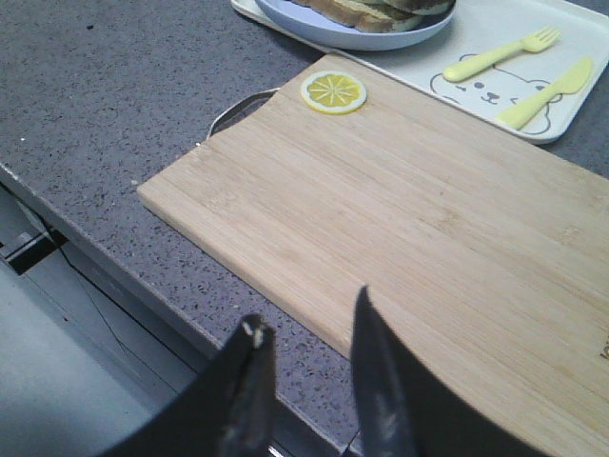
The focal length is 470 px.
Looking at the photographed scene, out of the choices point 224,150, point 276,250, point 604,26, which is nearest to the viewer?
point 276,250

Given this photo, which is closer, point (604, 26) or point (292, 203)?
point (292, 203)

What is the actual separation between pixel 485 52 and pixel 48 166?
0.416 metres

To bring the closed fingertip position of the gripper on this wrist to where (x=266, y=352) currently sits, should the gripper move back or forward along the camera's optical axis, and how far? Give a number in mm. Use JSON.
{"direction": "back", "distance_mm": 18}

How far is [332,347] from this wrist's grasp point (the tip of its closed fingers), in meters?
0.175

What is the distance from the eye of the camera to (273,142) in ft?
1.223

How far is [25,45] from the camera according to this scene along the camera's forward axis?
0.467 m

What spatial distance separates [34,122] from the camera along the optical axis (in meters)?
0.398

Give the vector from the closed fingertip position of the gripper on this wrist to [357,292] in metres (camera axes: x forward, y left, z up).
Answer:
(0.175, -0.032, -0.015)

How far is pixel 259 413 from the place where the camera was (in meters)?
0.091

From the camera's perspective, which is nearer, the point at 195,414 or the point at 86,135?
the point at 195,414

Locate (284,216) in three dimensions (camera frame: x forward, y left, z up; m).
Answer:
(0.326, 0.012, 0.001)

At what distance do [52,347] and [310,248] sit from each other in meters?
1.127

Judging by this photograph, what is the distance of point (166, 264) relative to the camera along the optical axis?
0.318 meters

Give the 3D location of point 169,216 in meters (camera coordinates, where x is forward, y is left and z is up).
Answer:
(0.327, 0.092, 0.001)

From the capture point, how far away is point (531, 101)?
435 millimetres

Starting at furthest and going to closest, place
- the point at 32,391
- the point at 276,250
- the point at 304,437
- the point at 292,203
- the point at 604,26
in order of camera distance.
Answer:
the point at 32,391 > the point at 604,26 > the point at 292,203 > the point at 276,250 > the point at 304,437

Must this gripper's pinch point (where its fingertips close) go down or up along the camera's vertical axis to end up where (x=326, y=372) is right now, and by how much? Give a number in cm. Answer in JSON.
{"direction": "down", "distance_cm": 5.9}

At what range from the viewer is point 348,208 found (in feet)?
1.092

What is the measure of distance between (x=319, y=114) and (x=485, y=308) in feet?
0.669

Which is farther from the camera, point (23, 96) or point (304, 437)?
point (23, 96)

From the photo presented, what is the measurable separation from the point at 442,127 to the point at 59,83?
34.4 cm

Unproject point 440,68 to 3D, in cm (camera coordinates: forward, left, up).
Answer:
(47.1, -13.8, 14.9)

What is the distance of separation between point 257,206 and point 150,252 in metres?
0.079

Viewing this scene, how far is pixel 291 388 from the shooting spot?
10.63 inches

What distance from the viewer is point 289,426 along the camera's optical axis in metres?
0.281

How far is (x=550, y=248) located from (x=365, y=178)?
0.134 metres
